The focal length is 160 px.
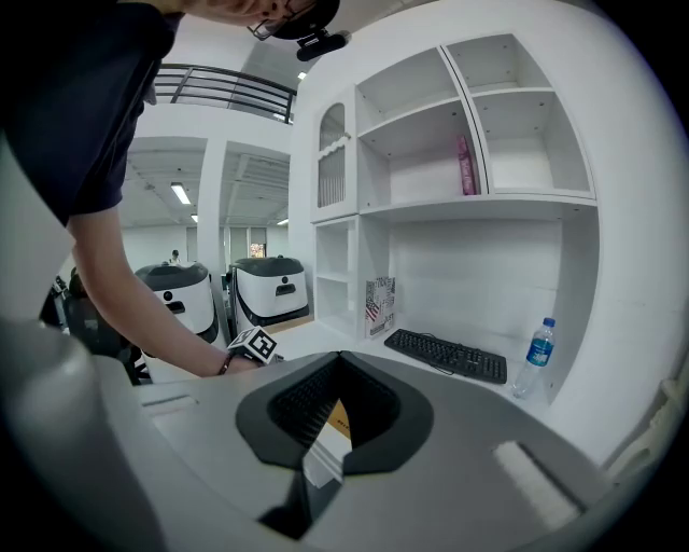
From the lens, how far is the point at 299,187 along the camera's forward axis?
1.507m

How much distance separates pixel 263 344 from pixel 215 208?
1681mm

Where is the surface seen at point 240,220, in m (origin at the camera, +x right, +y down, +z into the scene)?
(-3.378, -1.766, 4.623)

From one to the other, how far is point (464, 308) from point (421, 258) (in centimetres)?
28.6

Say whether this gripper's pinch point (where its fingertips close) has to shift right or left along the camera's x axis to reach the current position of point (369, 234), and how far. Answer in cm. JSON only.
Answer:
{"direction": "right", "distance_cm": 10.6}

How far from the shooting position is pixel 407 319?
2.537 feet

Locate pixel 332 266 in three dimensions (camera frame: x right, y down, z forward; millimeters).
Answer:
(-65, -42, 852)

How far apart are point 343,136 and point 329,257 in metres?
0.559

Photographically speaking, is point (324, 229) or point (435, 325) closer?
point (435, 325)

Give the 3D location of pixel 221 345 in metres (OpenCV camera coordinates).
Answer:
(-0.841, 0.484, 0.902)

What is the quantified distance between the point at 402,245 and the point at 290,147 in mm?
1945

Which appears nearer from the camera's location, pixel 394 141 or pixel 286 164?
pixel 394 141

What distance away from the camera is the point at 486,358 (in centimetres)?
42.0

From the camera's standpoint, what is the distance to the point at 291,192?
169.0 centimetres

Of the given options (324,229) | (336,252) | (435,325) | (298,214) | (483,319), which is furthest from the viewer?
(298,214)

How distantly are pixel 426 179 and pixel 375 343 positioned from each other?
0.720 metres

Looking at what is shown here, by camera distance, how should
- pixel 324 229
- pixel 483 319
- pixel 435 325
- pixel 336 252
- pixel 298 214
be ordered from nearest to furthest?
1. pixel 483 319
2. pixel 435 325
3. pixel 324 229
4. pixel 336 252
5. pixel 298 214

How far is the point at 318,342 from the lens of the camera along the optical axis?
63.9 cm

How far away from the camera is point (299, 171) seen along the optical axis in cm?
149.1

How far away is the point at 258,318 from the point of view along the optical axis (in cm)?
104.3

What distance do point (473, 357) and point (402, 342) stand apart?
269mm

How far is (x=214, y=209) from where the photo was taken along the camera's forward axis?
129.2cm

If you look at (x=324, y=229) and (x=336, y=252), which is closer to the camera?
(x=324, y=229)

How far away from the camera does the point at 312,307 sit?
141.3 cm

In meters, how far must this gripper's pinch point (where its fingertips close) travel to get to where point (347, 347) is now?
0.545

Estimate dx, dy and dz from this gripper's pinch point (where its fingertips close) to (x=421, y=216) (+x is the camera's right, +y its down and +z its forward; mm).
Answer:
(291, -269, 441)

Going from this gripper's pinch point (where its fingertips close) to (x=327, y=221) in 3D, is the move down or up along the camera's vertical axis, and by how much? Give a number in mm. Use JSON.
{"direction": "up", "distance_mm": 283}
